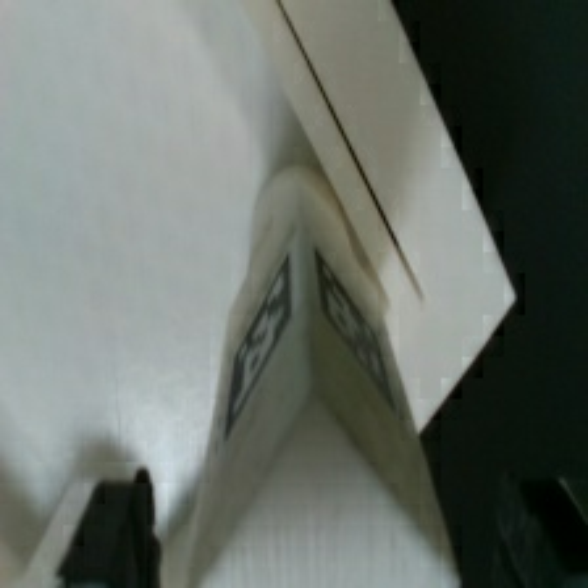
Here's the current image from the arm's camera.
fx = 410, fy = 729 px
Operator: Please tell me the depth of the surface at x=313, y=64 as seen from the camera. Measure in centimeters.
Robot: 10.7 centimeters.
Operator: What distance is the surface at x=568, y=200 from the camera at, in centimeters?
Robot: 14.8 centimeters.
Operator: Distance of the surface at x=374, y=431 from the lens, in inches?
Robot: 2.6 inches.
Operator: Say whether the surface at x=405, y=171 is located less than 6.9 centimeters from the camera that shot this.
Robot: No.
